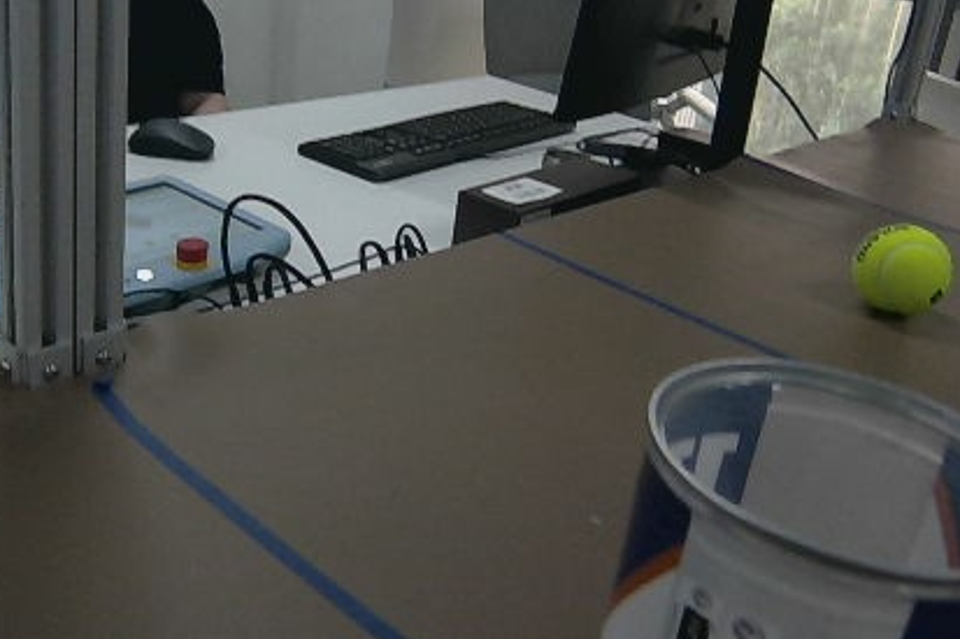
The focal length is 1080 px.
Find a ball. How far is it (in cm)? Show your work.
Pixel: (903, 263)
Endpoints: (901, 224), (901, 314)
Apparent size = 314 - 224 = 90 px
Real size ≈ 6.7 cm
Distance = focal length × real size / apparent size = 1080 × 6.7 / 90 = 80.4 cm
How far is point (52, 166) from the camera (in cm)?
56.3
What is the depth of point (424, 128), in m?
1.515
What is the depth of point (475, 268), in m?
0.823
